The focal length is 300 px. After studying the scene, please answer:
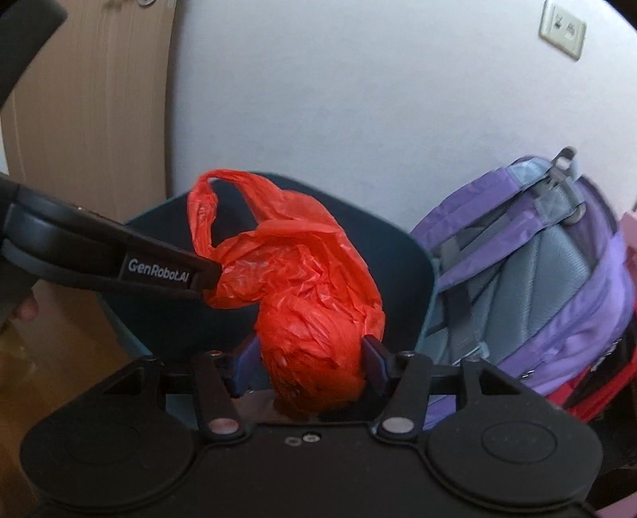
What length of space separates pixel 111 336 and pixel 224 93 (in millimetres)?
762

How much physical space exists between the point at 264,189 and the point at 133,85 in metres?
0.542

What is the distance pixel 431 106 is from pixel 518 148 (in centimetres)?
16.1

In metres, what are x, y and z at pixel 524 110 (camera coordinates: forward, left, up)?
(0.330, -0.332, 0.253)

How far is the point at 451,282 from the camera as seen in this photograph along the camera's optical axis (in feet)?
1.000

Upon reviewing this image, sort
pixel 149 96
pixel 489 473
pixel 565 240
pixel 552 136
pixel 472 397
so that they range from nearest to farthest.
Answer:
1. pixel 489 473
2. pixel 472 397
3. pixel 565 240
4. pixel 552 136
5. pixel 149 96

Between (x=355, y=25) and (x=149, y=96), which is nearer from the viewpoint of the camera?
(x=355, y=25)

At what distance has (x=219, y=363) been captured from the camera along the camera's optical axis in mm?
94

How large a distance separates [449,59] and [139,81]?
56.6cm

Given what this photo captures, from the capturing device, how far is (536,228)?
0.230m

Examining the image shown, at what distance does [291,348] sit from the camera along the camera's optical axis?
124 mm

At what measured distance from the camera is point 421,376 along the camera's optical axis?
79 mm

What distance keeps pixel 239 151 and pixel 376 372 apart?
22.52 inches

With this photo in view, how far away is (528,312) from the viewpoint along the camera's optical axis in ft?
0.716

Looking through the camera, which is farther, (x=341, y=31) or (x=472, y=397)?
(x=341, y=31)

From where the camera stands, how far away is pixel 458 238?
0.366 metres

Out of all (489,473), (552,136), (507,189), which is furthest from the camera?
(552,136)

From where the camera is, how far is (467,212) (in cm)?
34.1

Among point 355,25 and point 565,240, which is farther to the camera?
point 355,25

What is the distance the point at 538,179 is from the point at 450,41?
10.14 inches

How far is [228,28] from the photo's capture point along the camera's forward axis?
1.342 ft

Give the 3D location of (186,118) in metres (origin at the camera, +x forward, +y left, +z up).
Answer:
(0.556, 0.289, 0.340)

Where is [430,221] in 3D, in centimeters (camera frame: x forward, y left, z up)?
(40.2, -16.7, 7.0)
